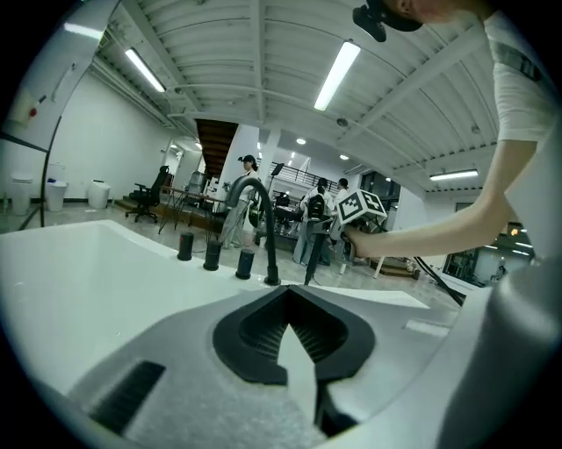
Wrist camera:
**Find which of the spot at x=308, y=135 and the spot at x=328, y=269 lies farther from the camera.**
spot at x=308, y=135

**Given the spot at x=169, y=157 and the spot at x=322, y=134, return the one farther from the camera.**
spot at x=169, y=157

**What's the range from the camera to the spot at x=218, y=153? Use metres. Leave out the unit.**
3.63

